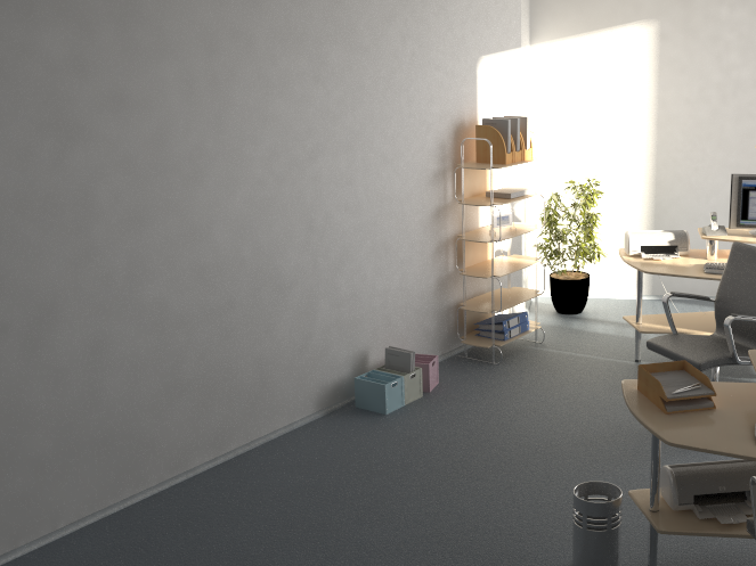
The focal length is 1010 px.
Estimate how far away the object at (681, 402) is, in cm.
434.5
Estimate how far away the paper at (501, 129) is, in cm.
697.7
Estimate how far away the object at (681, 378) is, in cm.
433.1
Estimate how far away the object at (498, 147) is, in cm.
696.4
